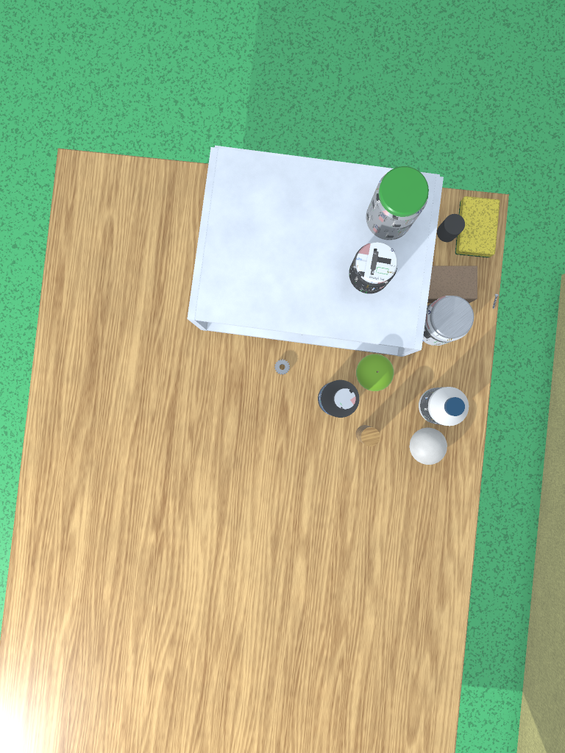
Measured from the camera, the sponge seen at (478, 226) is 121.2 cm away.
The estimated depth of the jar seen at (397, 202) from the camera is 92.5 cm.
From where the picture was taken, point (221, 204) is about 107.2 cm away.
From the camera, point (536, 194) is more distant than point (419, 295) by 84.4 cm.
The distance separating the sponge seen at (478, 226) and the cylinder seen at (451, 227) is roughly 6.1 cm.
From the viewpoint of this photo, point (346, 263) is 106.8 cm away.
